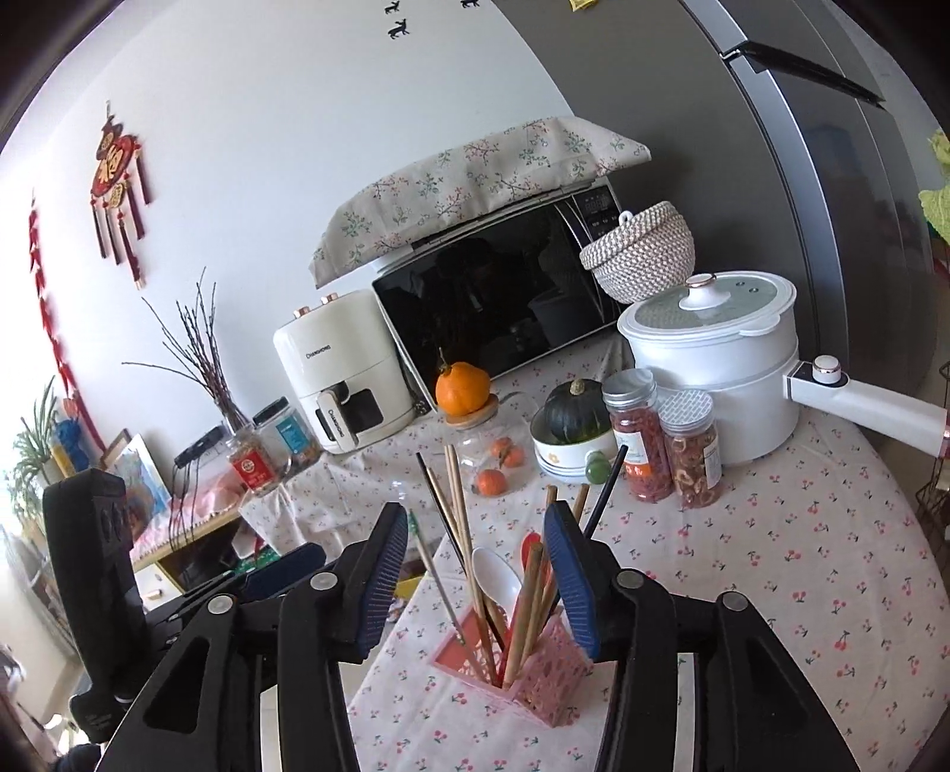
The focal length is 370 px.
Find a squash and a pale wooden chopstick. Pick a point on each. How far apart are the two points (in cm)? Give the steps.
Squash: pixel (463, 387), depth ≈ 49.3 cm
Pale wooden chopstick: pixel (460, 515), depth ≈ 25.6 cm
Offset across the image ≈ 11.1 cm
Depth offset = 49.3 - 25.6 = 23.7 cm
Distance = √(offset across the image² + depth offset²) = √(11.1² + 23.7²) = 26.2 cm
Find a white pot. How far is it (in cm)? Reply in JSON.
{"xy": [720, 336], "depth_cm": 27.9}
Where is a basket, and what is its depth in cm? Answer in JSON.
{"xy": [648, 256], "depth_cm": 39.2}
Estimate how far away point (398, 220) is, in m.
0.492
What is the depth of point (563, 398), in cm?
47.6
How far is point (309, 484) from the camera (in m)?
0.700
